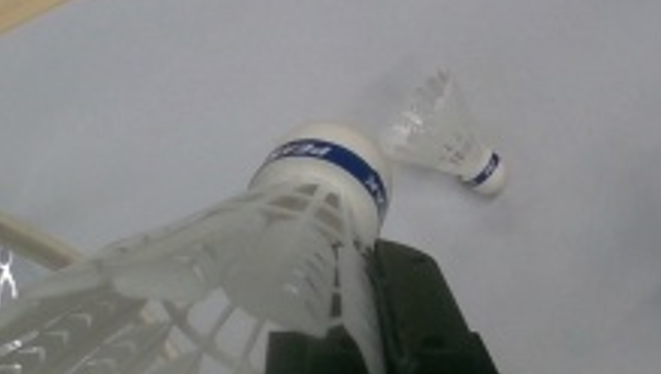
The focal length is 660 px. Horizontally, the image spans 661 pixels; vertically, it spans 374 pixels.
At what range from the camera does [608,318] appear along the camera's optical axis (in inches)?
16.59

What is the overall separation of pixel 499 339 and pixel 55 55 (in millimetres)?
320

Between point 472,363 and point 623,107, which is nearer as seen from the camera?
point 472,363

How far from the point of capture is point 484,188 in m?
0.420

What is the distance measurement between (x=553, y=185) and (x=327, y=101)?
0.163m

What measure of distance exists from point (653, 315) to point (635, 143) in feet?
0.411

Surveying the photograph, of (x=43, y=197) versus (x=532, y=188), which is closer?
(x=43, y=197)

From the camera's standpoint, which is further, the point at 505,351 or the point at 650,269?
the point at 650,269

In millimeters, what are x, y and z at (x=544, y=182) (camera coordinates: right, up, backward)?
(143, 2, -450)

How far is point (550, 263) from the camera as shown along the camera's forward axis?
1.399ft

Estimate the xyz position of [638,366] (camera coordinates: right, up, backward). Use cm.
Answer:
(19.5, -11.4, -41.3)

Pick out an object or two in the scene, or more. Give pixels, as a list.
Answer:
- shuttlecock (267, 257)

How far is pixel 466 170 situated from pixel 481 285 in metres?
0.072

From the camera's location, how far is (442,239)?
41.4 centimetres

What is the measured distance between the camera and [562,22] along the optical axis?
20.02 inches

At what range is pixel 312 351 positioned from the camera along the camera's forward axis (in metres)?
0.086

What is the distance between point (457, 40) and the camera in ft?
1.570

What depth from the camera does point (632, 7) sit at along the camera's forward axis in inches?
20.92
